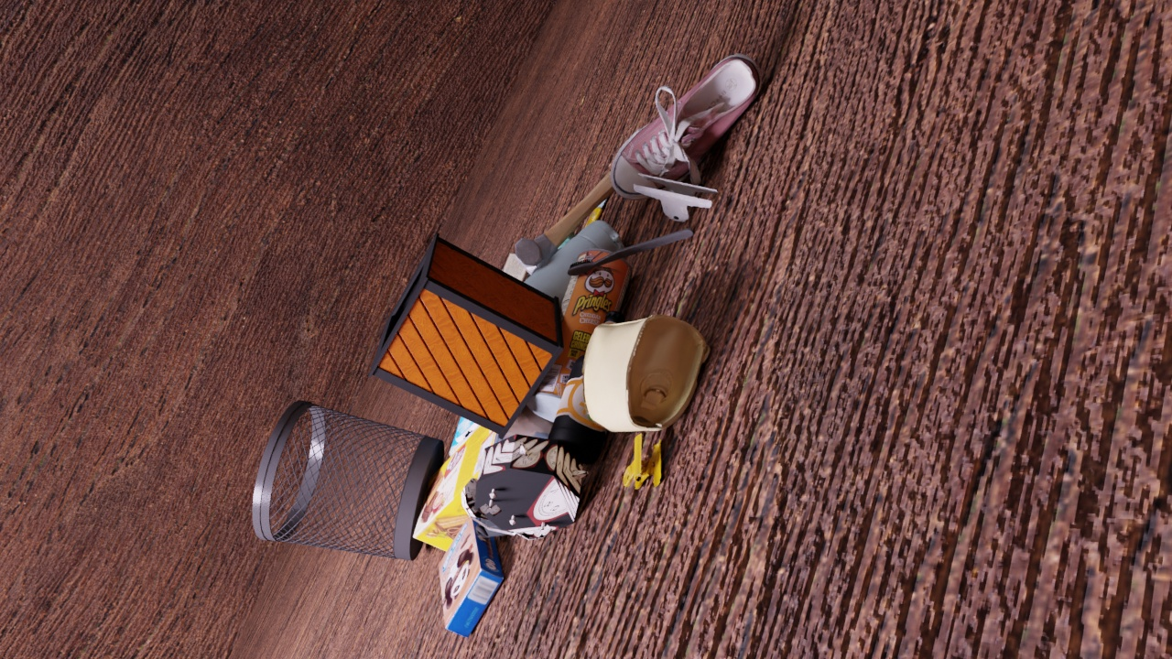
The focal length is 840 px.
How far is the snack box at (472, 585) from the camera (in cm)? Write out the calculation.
Edges: (492, 541), (443, 622)
Real span across the line of sight ≈ 11.8 cm
Apparent span = √((492 - 443)² + (622 - 541)²) = 95 px
Distance = focal length · real span / apparent span = 840 · 11.8 / 95 = 104.3 cm
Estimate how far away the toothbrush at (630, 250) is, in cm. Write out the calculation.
Edges: (567, 272), (693, 234)
Real span across the line of sight ≈ 16.0 cm
Apparent span = √((693 - 567)² + (272 - 234)²) = 132 px
Distance = focal length · real span / apparent span = 840 · 16.0 / 132 = 101.8 cm
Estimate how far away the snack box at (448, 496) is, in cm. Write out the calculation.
Edges: (483, 427), (431, 546)
Real span across the line of sight ≈ 18.1 cm
Apparent span = √((483 - 431)² + (546 - 427)²) = 130 px
Distance = focal length · real span / apparent span = 840 · 18.1 / 130 = 117.0 cm
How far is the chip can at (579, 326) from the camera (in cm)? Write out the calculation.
Edges: (606, 251), (549, 421)
Real span across the line of sight ≈ 22.3 cm
Apparent span = √((606 - 549)² + (421 - 251)²) = 179 px
Distance = focal length · real span / apparent span = 840 · 22.3 / 179 = 104.6 cm
